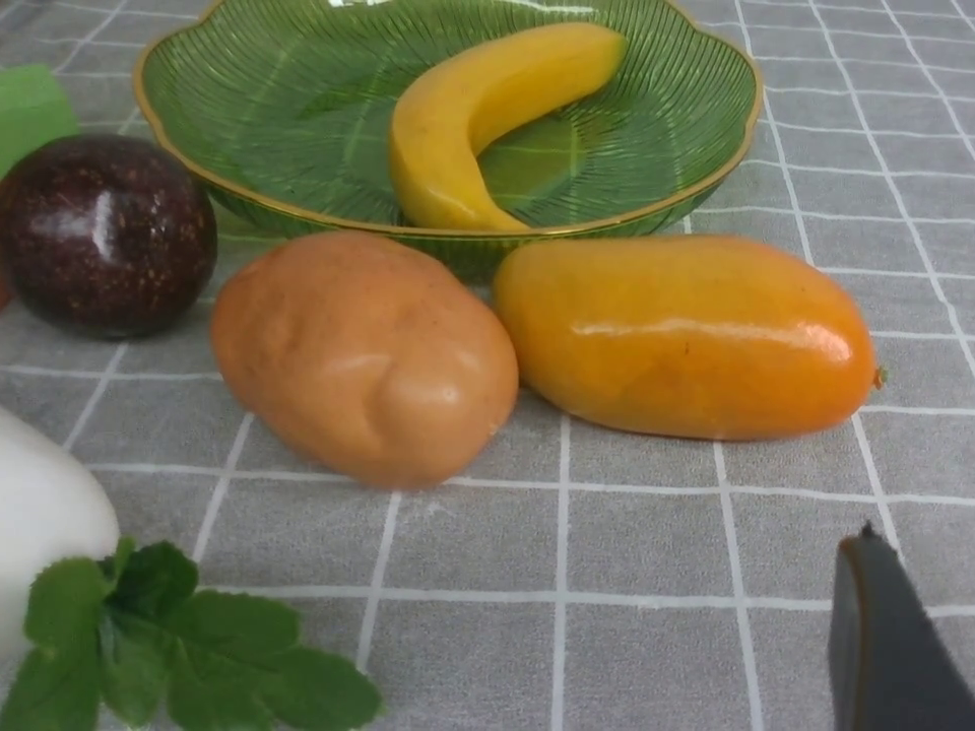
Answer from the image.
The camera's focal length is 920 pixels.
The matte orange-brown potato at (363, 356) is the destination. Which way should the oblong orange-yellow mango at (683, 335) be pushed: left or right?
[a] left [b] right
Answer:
a
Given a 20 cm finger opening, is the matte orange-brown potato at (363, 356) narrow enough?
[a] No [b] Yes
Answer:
b
